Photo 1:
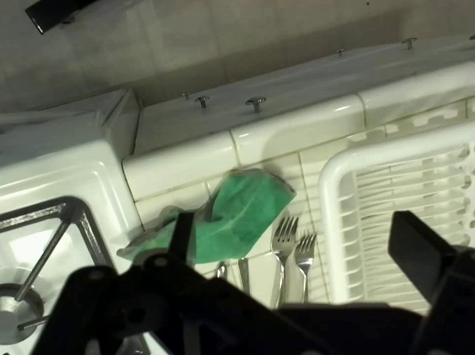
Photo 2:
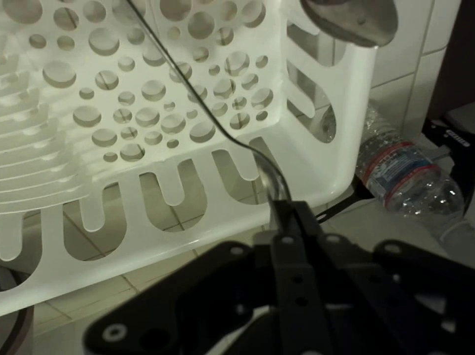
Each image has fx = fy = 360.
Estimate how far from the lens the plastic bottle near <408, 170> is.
0.35 metres
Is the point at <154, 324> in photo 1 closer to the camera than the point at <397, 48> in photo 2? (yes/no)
yes
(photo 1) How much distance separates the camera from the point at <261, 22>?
1.31 metres
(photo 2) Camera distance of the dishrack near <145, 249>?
0.33 metres
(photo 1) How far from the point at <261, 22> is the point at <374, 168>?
1.03 metres
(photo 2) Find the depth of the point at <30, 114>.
0.29 metres
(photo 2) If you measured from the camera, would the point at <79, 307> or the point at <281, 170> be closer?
the point at <281, 170>
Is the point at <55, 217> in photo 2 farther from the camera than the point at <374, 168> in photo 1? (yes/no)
no
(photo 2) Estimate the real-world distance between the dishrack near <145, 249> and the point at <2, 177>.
0.14 metres
